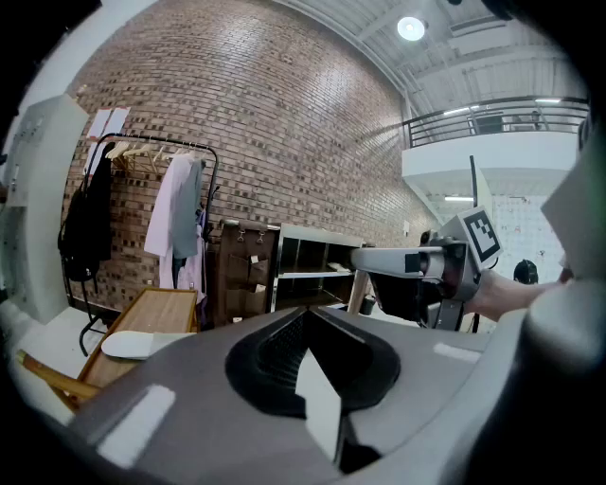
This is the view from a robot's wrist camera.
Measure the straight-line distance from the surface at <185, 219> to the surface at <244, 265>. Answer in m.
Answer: Around 0.386 meters.
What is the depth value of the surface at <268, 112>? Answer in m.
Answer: Maybe 1.103 meters.
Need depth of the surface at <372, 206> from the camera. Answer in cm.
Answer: Roughly 201.2 centimeters.
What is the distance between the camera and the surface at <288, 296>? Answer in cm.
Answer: The surface at <288, 296> sits about 128.1 centimeters away.
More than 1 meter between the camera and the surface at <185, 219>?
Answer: no
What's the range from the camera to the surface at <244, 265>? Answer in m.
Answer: 0.709 meters or so.
